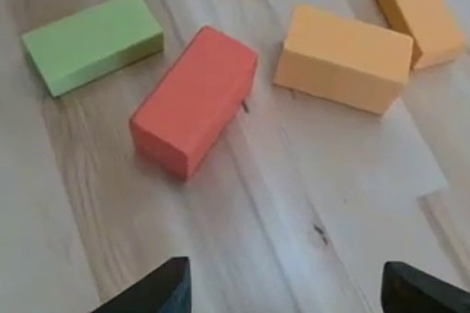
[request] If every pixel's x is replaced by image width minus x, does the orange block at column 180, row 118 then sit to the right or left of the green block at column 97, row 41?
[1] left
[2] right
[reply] 1
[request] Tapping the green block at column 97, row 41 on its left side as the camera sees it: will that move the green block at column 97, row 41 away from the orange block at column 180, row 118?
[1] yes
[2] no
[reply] 2
